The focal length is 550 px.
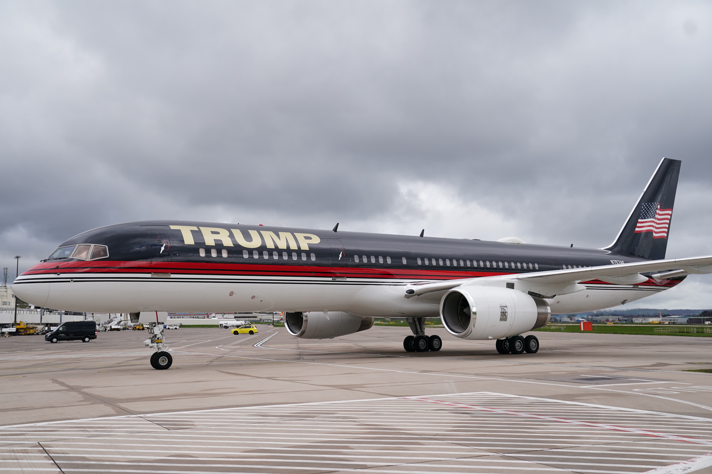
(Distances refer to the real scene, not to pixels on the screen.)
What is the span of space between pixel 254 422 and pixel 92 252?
33.1 feet

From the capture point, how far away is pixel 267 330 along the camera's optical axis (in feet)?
249

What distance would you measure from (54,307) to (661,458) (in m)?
14.7

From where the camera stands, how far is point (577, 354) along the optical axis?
797 inches

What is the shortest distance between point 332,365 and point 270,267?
3.62m

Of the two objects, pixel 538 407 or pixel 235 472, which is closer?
pixel 235 472

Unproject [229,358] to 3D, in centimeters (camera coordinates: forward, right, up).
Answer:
(2048, -474, -456)

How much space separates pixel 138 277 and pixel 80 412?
748 cm

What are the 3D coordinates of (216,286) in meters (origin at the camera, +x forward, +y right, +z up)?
(16.38, -4.18, -1.47)

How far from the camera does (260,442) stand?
6.00m

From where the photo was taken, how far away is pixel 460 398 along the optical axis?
29.9ft

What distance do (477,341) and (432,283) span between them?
44.8 ft

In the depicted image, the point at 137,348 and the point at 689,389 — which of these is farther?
the point at 137,348

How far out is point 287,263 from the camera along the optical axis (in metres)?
17.7

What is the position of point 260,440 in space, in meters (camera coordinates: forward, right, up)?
(6.10, -1.07, -2.28)

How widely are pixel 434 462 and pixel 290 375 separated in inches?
344

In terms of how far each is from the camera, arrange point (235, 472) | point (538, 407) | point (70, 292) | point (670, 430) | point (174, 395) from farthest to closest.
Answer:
point (70, 292) > point (174, 395) > point (538, 407) > point (670, 430) > point (235, 472)

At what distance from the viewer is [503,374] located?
13016 mm

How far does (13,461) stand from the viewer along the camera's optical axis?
528 cm

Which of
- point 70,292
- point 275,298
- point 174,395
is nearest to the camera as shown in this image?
point 174,395

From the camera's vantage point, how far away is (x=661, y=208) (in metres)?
27.1

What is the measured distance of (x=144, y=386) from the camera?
11.4 m

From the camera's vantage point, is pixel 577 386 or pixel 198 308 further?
pixel 198 308
